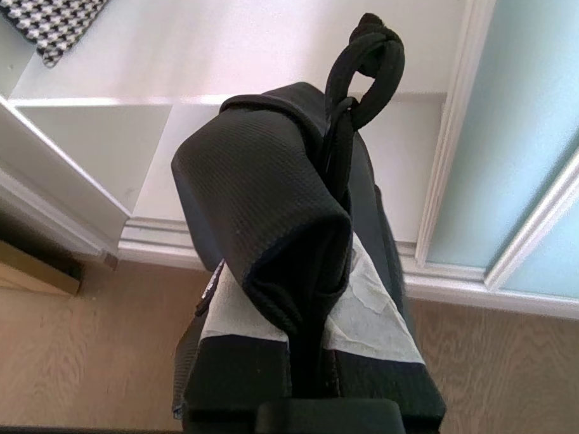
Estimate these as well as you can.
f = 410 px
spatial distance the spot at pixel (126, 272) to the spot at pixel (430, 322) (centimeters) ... 81.0
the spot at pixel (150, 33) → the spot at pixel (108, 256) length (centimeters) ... 64.1
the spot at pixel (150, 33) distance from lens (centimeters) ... 71.9
